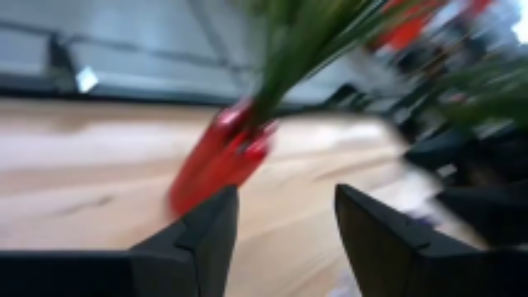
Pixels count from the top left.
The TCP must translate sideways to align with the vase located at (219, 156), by 4 cm to the left.
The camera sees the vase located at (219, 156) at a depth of 20 cm.
